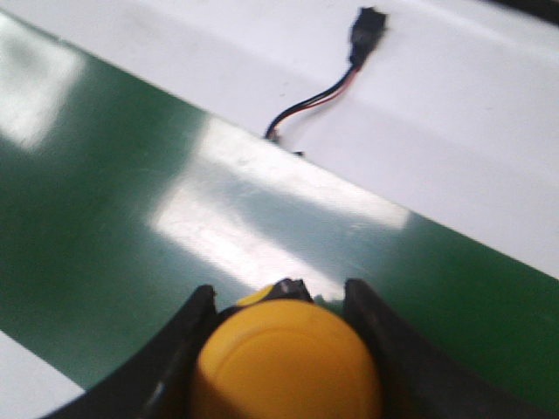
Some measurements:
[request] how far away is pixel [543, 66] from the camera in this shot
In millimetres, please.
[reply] ~288 mm
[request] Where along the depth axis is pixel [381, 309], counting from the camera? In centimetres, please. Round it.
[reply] ~10 cm
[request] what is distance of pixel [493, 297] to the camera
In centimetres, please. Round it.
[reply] ~19 cm
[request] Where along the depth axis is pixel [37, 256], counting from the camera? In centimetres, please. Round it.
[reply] ~23 cm
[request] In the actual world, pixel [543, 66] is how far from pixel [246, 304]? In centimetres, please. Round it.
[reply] ~28 cm
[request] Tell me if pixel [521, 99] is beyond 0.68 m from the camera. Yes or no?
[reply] no
